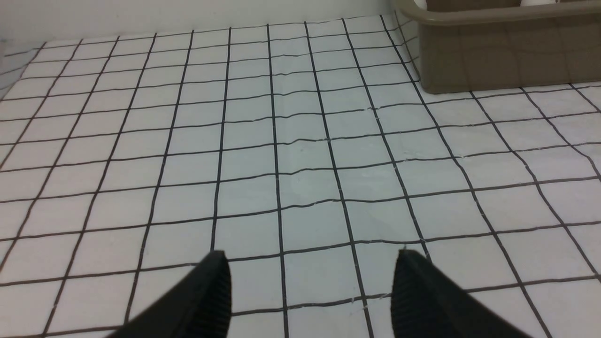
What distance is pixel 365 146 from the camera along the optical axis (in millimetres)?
362

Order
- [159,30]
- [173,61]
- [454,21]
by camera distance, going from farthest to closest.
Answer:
1. [159,30]
2. [173,61]
3. [454,21]

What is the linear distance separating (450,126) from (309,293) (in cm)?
20.6

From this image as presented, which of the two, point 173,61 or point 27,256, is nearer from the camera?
point 27,256

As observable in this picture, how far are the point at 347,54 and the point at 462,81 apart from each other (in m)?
0.14

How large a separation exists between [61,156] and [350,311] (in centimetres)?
28.6

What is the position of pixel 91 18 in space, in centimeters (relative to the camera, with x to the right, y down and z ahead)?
(-26.5, -19.7, 53.7)

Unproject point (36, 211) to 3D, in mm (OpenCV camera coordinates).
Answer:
(-204, 28, 326)

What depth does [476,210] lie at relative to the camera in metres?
0.30

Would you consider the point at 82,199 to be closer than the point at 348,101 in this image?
Yes

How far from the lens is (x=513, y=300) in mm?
253

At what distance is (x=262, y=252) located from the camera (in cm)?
28.6

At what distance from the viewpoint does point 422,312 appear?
95mm

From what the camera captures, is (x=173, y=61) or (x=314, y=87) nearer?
(x=314, y=87)

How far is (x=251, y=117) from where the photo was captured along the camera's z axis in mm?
403

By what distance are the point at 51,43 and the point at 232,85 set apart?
0.896 feet

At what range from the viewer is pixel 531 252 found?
27.6 centimetres

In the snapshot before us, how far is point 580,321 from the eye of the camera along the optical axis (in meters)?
0.24

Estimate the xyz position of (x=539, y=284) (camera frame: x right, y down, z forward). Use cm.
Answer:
(14.4, 6.7, 25.9)

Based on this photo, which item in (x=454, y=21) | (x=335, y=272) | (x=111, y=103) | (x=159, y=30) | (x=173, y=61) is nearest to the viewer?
(x=335, y=272)

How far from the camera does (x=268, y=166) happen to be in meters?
0.35

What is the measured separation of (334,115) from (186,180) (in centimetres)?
14.8

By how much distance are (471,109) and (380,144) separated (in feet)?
0.33
